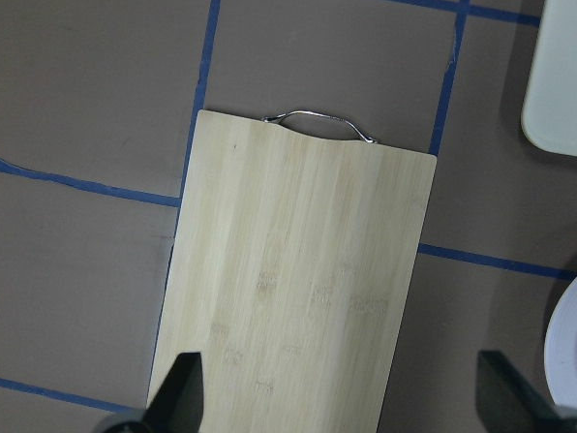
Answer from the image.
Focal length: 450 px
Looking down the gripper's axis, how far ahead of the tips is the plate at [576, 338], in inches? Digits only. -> 10.4
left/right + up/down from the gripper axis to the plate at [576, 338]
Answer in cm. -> right: 25.7 and down: 10.5
